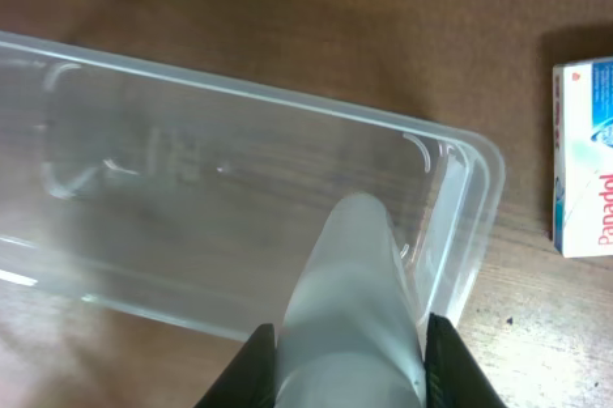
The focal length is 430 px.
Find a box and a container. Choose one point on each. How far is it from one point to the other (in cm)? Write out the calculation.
Box: pixel (603, 88), depth: about 24.5 cm
Container: pixel (132, 182), depth: about 32.3 cm
Offset across the image: about 31.4 cm
Depth offset = 32.3 - 24.5 = 7.8 cm
Straight-line distance = sqrt(offset across the image^2 + depth offset^2) = sqrt(31.4^2 + 7.8^2) = 32.4 cm
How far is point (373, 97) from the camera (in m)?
0.29
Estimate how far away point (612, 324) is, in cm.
30.9
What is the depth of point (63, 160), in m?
0.33
